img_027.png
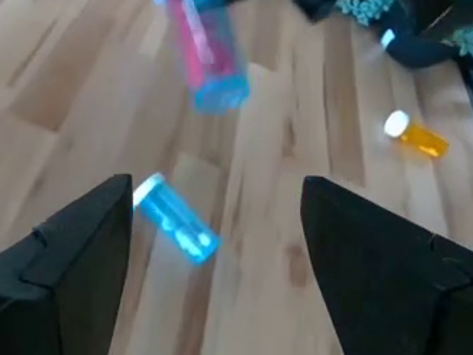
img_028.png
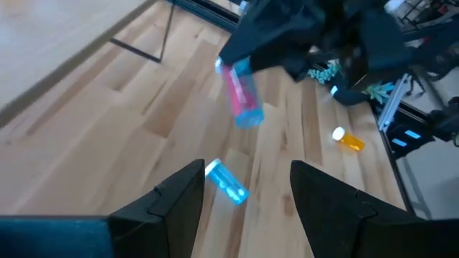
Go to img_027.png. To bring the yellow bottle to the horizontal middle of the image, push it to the left.
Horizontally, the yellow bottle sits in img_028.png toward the right.
